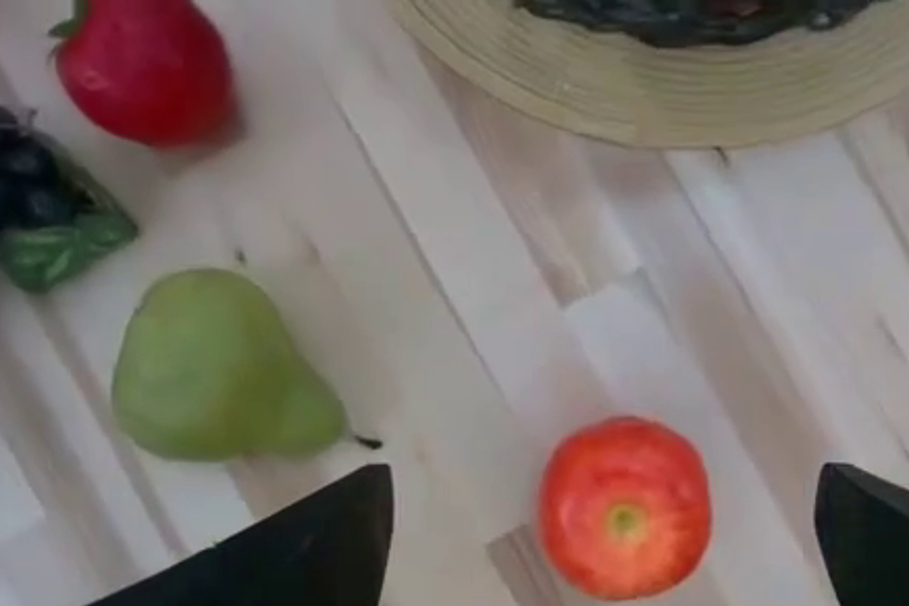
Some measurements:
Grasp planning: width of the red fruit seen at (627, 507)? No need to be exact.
66 millimeters
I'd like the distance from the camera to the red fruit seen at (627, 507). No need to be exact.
258 millimeters
